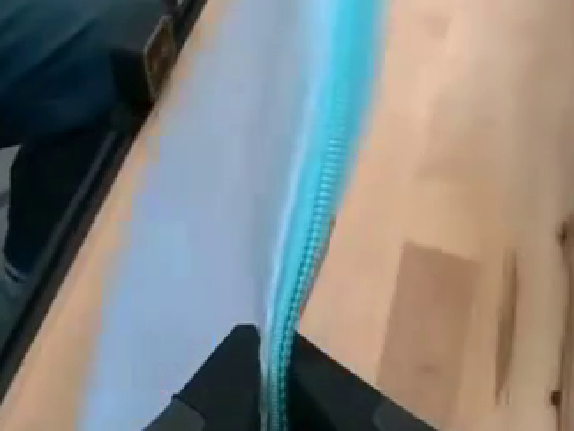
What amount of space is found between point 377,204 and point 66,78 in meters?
0.348

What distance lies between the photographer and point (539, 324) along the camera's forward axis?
34.0 cm

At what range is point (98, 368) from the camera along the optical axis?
29.4cm

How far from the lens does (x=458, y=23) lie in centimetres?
47.1

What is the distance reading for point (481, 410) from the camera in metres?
0.310

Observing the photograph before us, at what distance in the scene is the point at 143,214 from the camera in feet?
1.134

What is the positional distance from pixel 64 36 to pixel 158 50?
0.723ft

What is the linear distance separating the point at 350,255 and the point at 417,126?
11.5 centimetres

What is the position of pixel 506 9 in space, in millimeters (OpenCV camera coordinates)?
(168, -159, 484)

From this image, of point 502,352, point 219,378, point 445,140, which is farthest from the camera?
point 445,140

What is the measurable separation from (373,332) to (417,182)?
0.110m

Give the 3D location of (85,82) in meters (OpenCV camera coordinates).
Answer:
(-0.198, -0.131, 0.553)

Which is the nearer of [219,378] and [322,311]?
[219,378]

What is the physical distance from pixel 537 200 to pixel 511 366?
116mm

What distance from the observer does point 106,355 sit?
297 mm

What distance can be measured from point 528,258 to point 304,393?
317mm

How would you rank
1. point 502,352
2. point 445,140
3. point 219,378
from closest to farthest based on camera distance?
point 219,378 < point 502,352 < point 445,140

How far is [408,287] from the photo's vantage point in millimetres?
344

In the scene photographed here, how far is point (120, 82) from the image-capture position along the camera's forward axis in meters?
0.368

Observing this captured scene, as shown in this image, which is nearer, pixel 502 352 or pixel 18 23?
pixel 502 352

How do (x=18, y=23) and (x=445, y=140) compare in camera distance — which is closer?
(x=445, y=140)

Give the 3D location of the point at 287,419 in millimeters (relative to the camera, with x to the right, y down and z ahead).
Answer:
(0, 31, 86)

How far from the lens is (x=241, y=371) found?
0.082 meters
